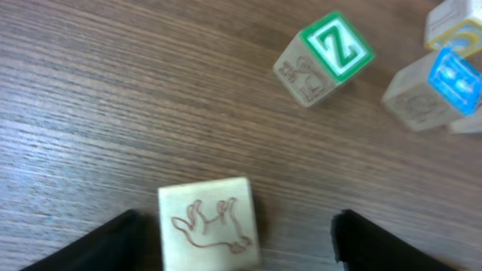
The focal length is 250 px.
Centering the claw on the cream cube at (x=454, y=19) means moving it 0.140 m to the right and 0.071 m up.
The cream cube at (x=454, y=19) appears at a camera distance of 0.159 m.
